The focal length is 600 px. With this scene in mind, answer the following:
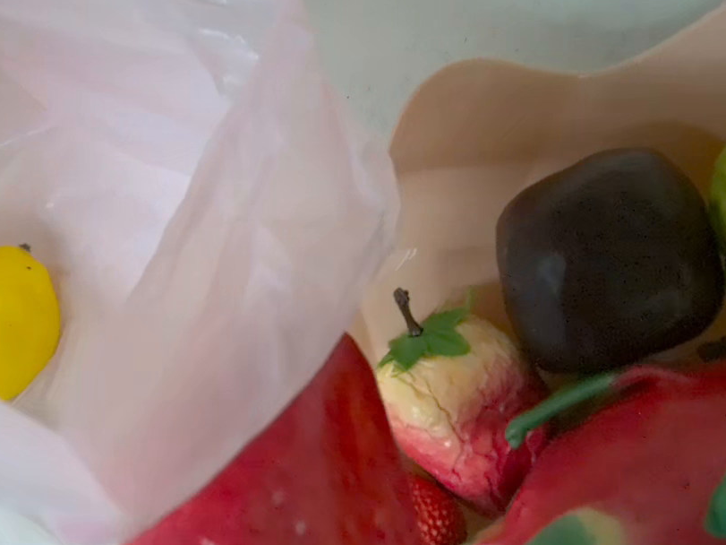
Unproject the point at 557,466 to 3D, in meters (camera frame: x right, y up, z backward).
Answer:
(0.051, -0.050, -0.170)

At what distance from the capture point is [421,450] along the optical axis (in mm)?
197

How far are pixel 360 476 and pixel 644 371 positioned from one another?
0.376 feet

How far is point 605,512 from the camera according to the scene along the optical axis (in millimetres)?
147

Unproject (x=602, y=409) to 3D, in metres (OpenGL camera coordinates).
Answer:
(0.065, -0.037, -0.180)

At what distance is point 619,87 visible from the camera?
0.212 meters

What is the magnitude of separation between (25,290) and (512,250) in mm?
240

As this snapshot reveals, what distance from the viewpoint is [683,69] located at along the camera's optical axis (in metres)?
0.206

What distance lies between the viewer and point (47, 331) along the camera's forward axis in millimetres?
298

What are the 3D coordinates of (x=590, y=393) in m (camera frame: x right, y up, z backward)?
(0.062, -0.033, -0.179)

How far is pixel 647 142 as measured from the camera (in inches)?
8.53

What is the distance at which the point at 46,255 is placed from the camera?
0.319m

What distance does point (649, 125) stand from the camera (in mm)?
214

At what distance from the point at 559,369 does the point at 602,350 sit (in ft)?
0.050

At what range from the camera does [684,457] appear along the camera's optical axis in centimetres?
14.9
